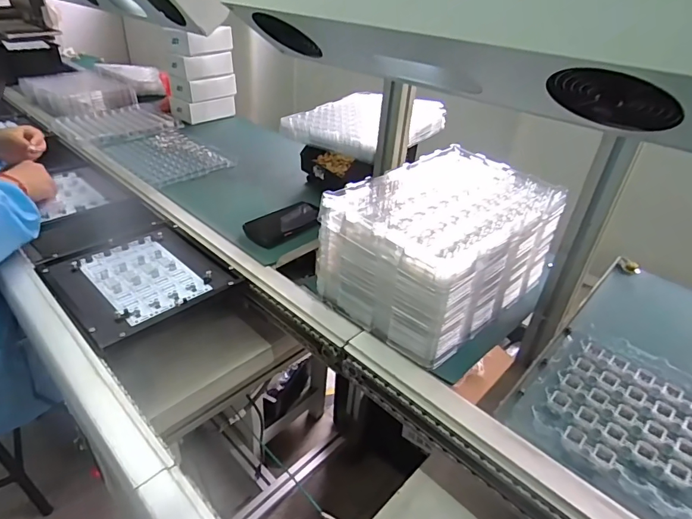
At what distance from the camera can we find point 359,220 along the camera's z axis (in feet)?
1.874

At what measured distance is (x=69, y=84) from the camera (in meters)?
1.384

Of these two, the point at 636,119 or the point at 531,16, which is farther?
the point at 531,16

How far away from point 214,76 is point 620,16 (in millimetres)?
1093

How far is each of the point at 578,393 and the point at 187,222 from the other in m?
0.692

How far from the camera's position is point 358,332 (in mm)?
601

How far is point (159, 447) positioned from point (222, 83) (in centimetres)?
114.6

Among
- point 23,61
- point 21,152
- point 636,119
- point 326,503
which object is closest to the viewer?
point 636,119

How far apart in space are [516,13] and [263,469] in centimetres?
106.8

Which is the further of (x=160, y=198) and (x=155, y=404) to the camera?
(x=160, y=198)

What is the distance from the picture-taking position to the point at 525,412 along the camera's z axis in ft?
1.667

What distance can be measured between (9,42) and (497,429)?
6.442 ft

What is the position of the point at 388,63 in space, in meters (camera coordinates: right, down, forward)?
(0.060, -0.276, 0.618)

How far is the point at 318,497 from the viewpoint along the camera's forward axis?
3.788 ft

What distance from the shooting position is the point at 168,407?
633 millimetres

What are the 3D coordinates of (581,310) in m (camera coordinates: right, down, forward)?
(0.341, 0.074, 0.648)

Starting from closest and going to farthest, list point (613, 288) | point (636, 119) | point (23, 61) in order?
point (636, 119)
point (613, 288)
point (23, 61)

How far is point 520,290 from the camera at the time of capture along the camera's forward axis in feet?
2.330

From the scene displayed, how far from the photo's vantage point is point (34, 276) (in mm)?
660

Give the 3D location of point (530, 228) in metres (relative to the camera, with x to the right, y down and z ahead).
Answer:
(0.257, -0.043, 0.622)

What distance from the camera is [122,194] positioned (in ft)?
2.975

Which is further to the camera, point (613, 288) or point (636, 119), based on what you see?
point (613, 288)

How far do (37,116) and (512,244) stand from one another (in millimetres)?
1404
